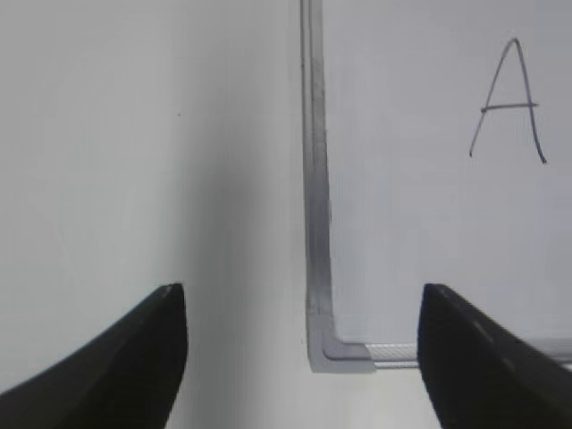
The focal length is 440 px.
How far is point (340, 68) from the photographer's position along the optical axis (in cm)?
38.1

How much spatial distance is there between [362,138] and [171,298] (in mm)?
285

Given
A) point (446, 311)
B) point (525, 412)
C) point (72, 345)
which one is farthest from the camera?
point (72, 345)

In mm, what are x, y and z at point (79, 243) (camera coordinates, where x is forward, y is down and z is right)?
(358, 35, -167)

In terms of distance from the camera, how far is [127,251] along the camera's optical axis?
0.355 metres

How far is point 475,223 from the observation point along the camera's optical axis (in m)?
0.344

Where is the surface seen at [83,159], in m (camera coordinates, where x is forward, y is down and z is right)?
(0.375, -0.034, -0.172)

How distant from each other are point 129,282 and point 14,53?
0.240 metres

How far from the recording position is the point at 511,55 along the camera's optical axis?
37.4 cm

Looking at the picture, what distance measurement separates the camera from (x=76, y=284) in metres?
0.351

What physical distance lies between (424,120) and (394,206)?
0.079 m

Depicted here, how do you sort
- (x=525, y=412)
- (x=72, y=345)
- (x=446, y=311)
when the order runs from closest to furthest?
(x=525, y=412)
(x=446, y=311)
(x=72, y=345)

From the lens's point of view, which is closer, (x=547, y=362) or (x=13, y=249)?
(x=547, y=362)

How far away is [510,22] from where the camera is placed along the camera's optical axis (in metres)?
0.381

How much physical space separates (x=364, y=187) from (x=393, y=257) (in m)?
0.060

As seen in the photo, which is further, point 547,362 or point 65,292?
point 65,292

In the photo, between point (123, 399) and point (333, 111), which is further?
point (333, 111)

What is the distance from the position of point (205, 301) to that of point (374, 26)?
27.5cm

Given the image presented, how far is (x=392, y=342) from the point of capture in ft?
1.072

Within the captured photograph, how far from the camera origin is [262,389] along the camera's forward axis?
0.325 metres

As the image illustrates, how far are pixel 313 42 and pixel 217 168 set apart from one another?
14.0 cm

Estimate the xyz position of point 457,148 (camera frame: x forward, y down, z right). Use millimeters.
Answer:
(359, -42, 139)

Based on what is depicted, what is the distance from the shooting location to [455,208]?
34.7cm
